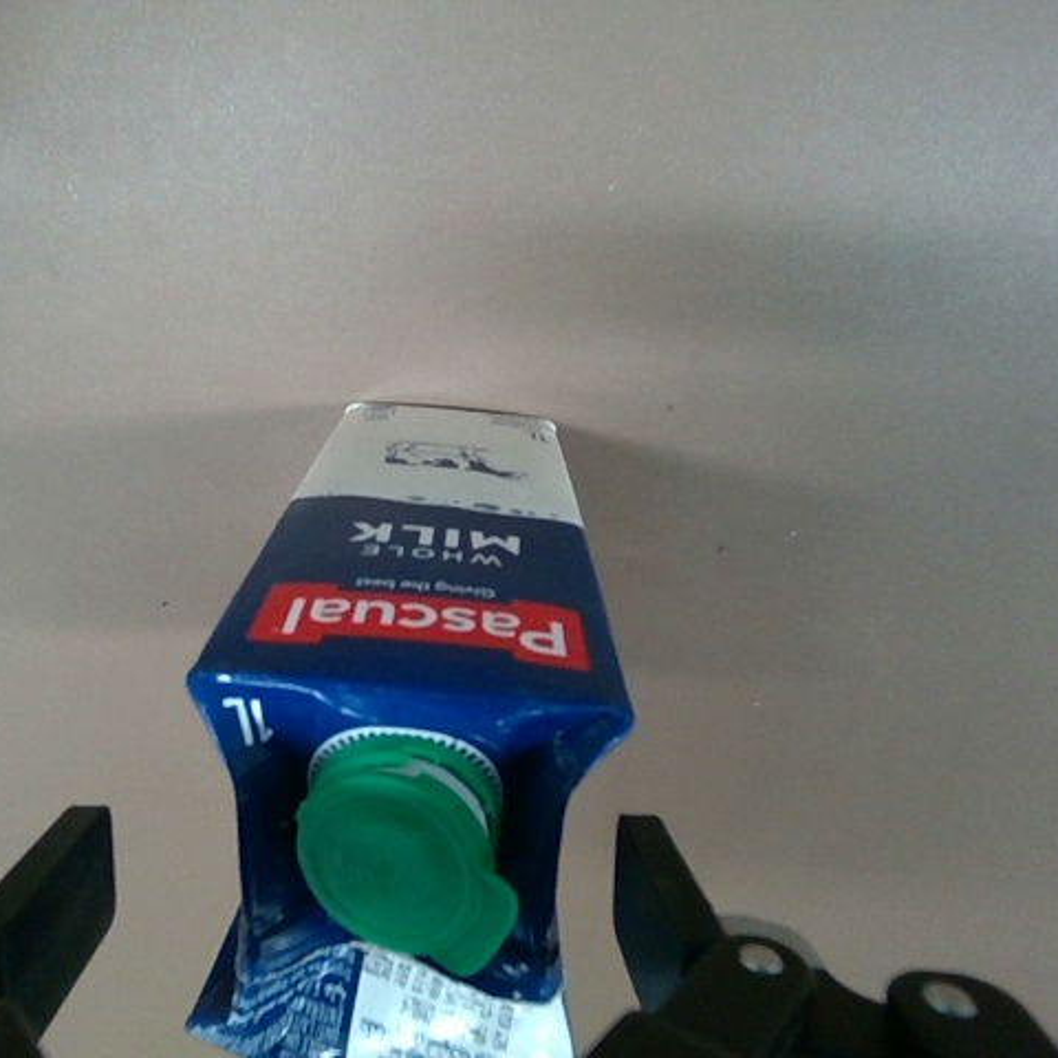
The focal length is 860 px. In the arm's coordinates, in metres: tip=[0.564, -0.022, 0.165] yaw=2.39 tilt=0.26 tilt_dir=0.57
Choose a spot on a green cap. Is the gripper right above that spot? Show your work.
Green cap: at (400, 814)
Where the gripper would land: (365, 861)
Offset right in the image ≈ 0.010 m
Offset up in the image ≈ 0.036 m
Image right, in the arm's axes = (cos(yaw), sin(yaw)) = (cos(2.39), sin(2.39)) = (-0.731, 0.683)
Image up, in the arm's axes = (-sin(yaw), cos(yaw)) = (-0.683, -0.731)
Move = offset right · image right + offset up · image up = 0.010 · (-0.731, 0.683) + 0.036 · (-0.683, -0.731) = (-0.032, -0.019) m
Goal = tip + move = (0.564, -0.022) + (-0.032, -0.019) = (0.532, -0.041) m
Length of the move = √((-0.032)² + (-0.019)²) = 0.037 m
Lined up (within 0.02 m)? 0.037 ≥ 0.02, so no
